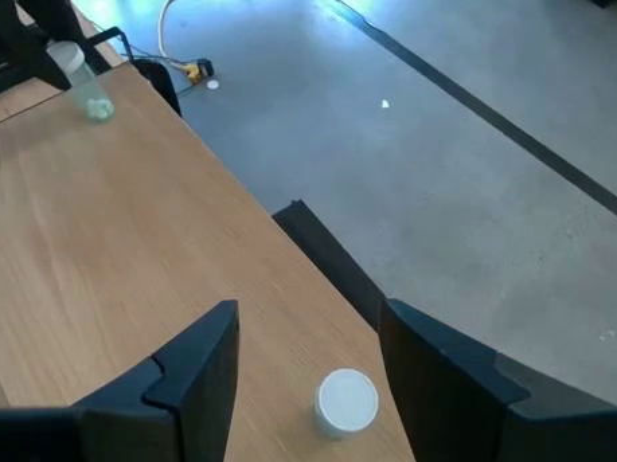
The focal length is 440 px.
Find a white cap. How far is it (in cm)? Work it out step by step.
Location: (65, 51)
Endpoints: (56, 41), (78, 67)
Span in pixels = √((78 − 56)² + (67 − 41)²) = 34 px
Physical span ≈ 2.4 cm
Distance from the camera = focal length × physical span / span in pixels = 440 × 2.4 / 34 = 31.1 cm
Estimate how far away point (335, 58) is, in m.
1.923
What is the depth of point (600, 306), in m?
1.343
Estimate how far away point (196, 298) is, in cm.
28.1
